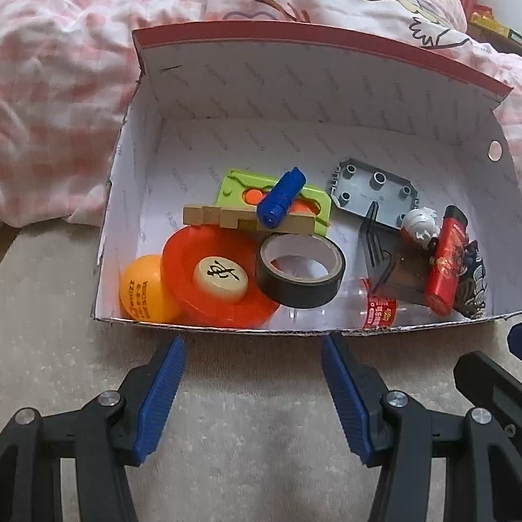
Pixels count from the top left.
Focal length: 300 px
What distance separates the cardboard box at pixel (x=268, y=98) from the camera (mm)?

204mm

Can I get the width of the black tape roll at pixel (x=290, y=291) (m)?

0.045m

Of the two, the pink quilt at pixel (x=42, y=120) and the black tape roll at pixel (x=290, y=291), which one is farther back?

The pink quilt

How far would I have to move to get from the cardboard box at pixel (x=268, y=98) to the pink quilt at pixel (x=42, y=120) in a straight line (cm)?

17.4cm

